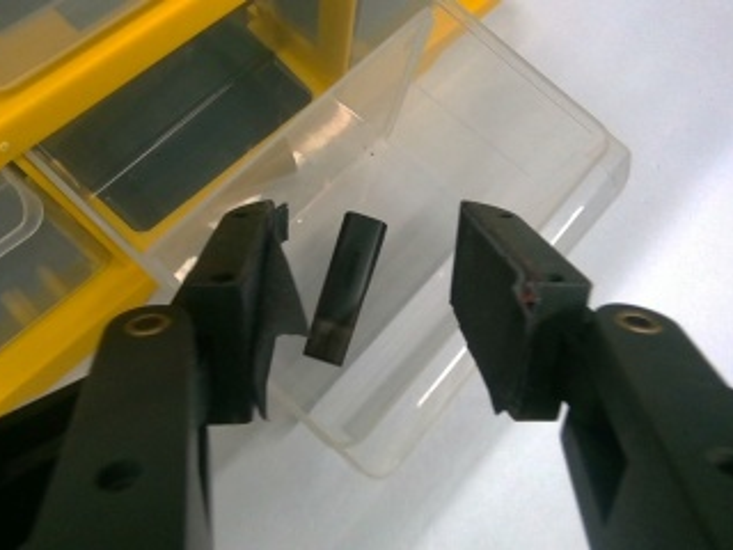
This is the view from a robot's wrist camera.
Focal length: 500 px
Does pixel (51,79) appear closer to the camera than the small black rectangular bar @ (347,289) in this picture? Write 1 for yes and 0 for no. 1
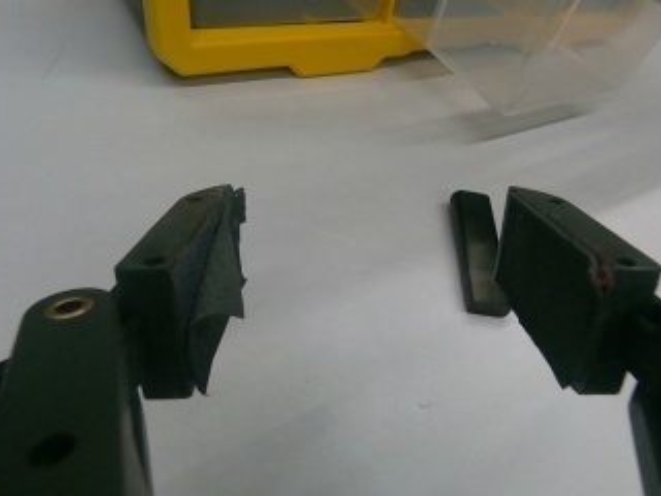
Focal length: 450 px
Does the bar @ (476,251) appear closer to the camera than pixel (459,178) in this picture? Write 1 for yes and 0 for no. 1
